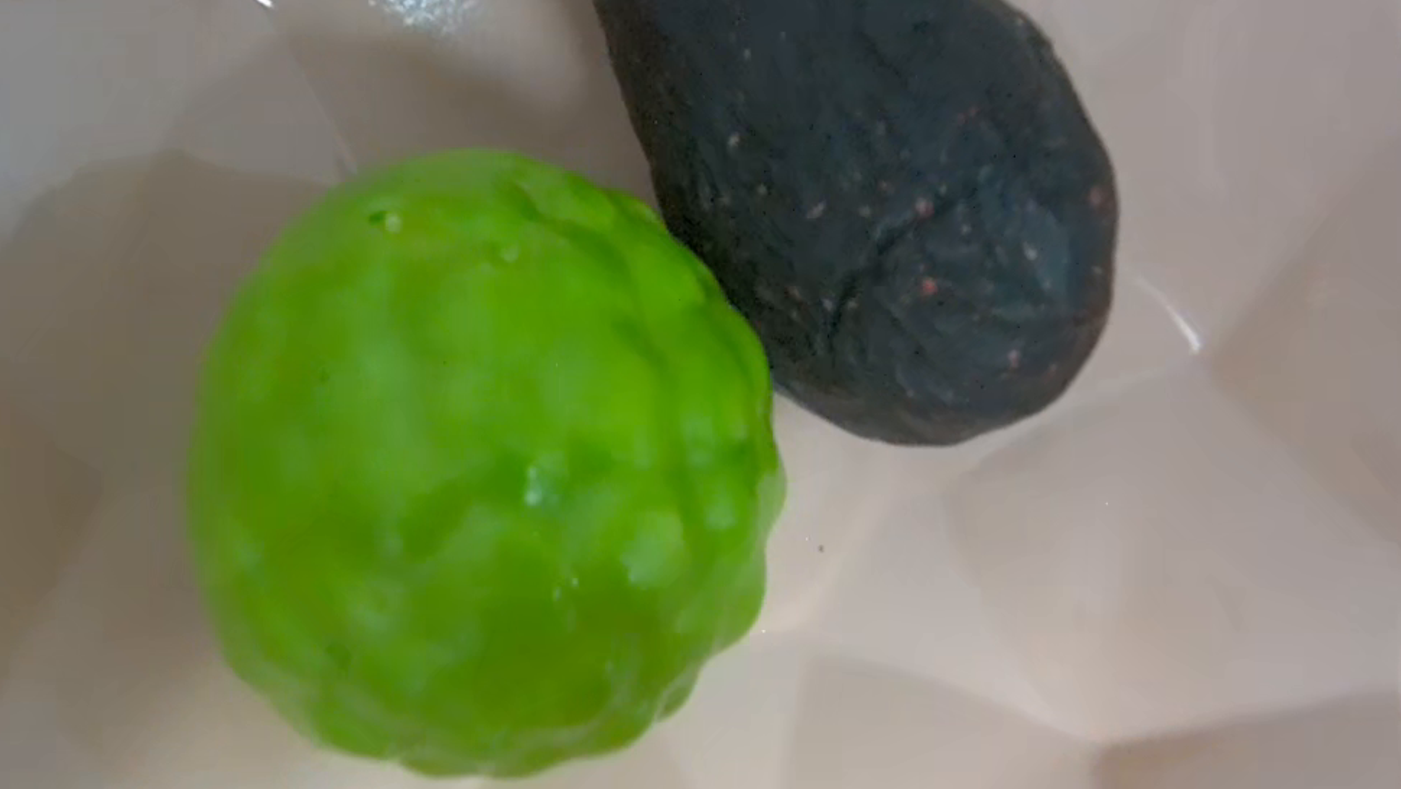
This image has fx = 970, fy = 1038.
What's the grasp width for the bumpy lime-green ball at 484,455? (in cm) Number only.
6.7

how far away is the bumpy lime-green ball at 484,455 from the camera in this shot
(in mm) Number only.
101

